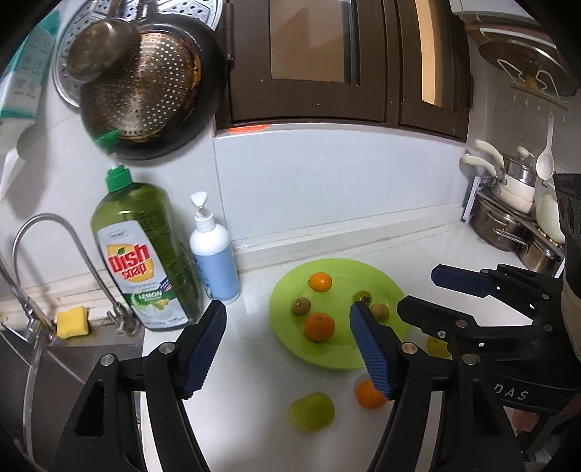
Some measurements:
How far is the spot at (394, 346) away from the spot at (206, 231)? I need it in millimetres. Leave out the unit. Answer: 265
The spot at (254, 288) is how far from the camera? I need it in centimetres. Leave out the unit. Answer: 38.6
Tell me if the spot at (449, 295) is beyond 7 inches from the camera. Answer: Yes.
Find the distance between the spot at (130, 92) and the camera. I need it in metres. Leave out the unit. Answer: 0.173
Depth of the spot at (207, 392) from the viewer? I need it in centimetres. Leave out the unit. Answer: 22.8
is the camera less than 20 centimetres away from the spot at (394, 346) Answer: Yes.
